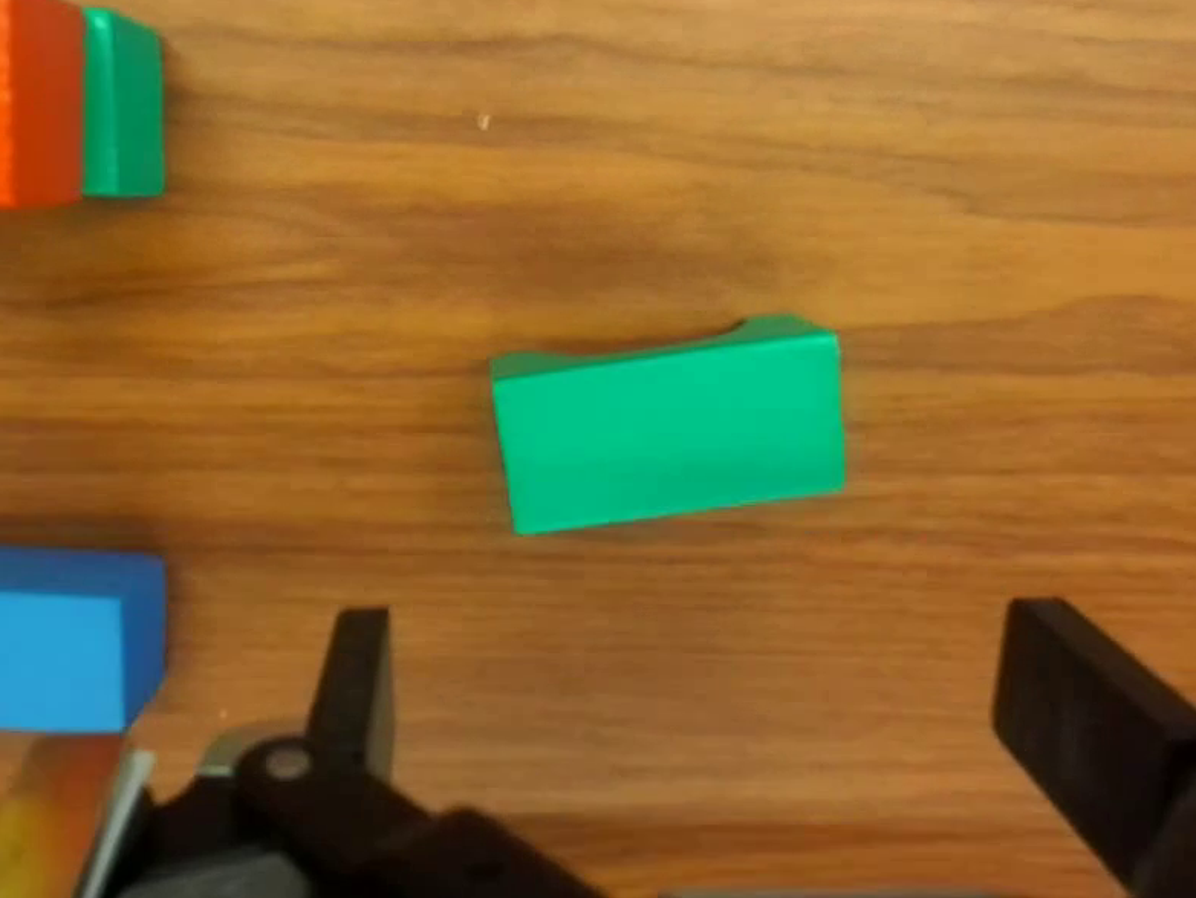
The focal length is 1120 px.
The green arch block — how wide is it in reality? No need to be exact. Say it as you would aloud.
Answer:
Three centimetres.
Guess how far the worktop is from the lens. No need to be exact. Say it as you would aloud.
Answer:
Twenty-four centimetres.
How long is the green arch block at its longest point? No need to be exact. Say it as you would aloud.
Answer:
Six centimetres.
